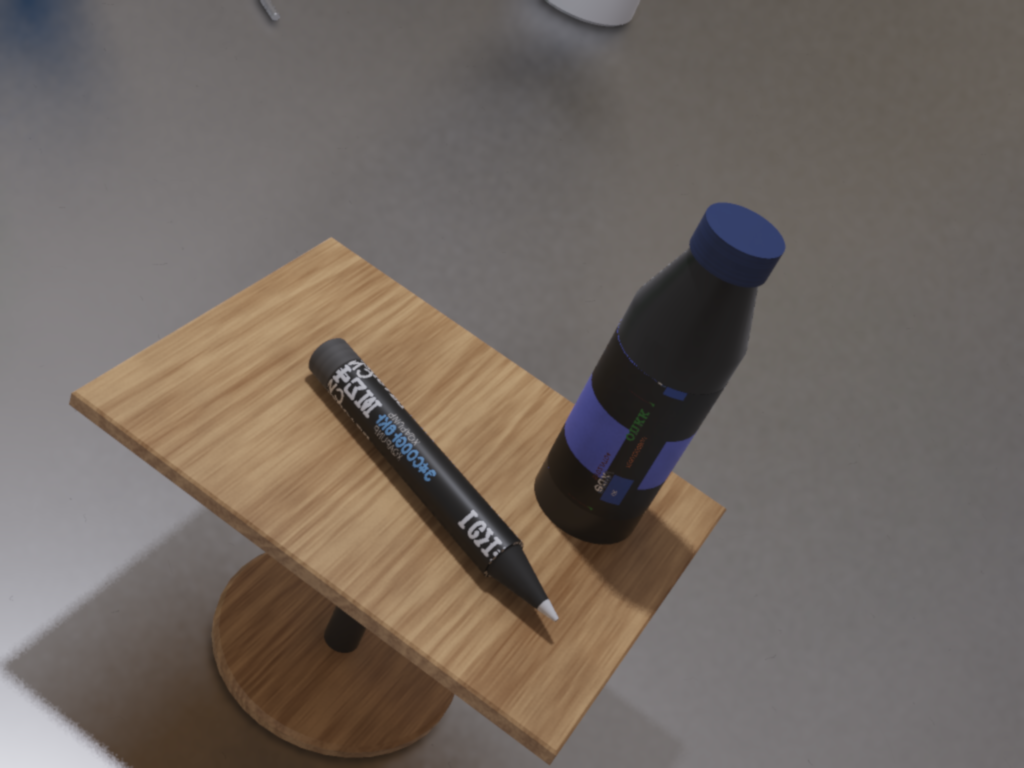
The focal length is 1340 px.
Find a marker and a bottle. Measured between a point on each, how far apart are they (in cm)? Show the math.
Marker: at (428, 471), depth ~ 49.7 cm
Bottle: at (658, 378), depth ~ 47.2 cm
Offset in the image plane ~ 9.0 cm
Depth offset = 49.7 - 47.2 = 2.5 cm
Total distance = sqrt(offset in the image plane**2 + depth offset**2) = sqrt(9.0**2 + 2.5**2) = 9.3 cm
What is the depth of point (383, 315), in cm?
58.2
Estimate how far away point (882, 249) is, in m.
1.097
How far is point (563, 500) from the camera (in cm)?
51.8
